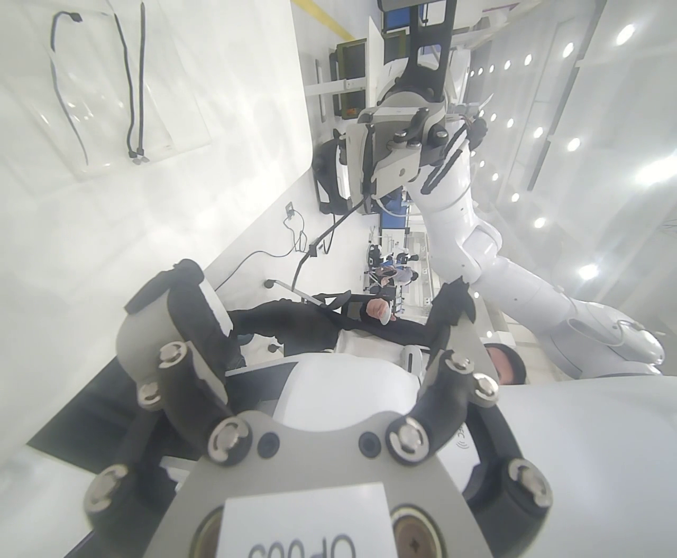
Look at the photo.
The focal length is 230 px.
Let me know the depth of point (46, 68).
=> Around 145 millimetres.
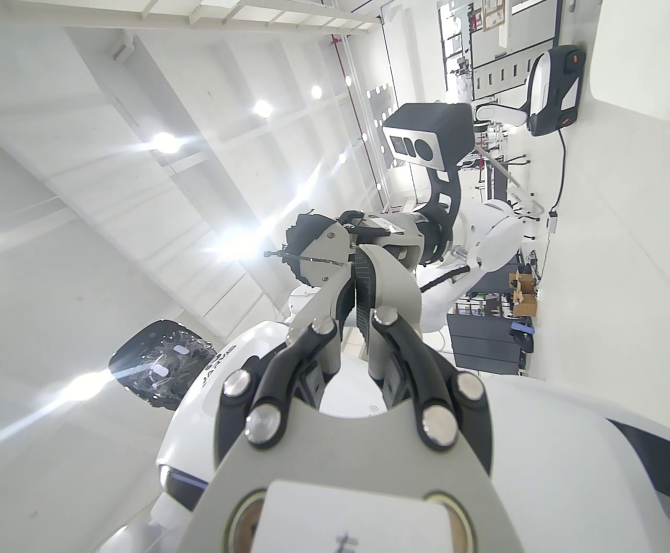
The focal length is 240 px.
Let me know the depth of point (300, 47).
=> Around 5350 millimetres.
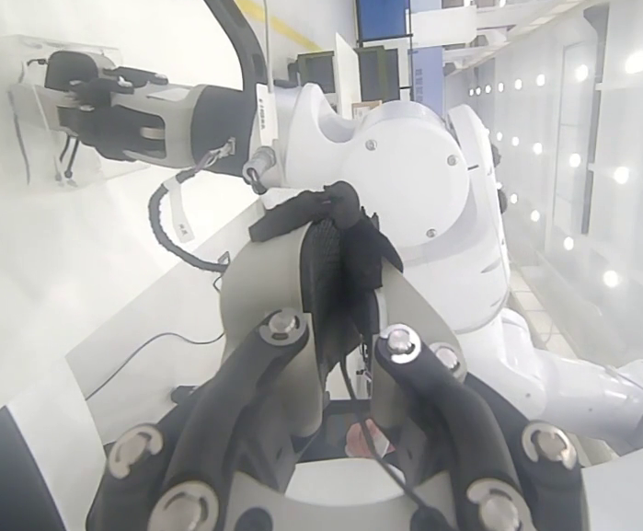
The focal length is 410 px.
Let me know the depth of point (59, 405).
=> Around 714 millimetres.
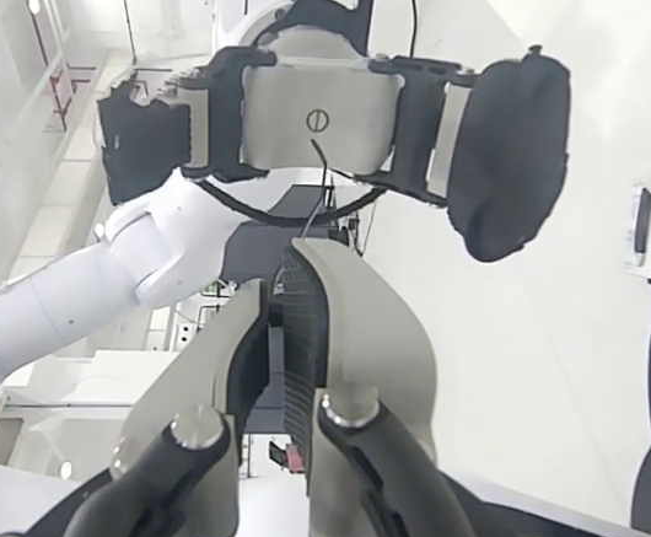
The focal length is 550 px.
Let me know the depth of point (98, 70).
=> Around 7095 millimetres.
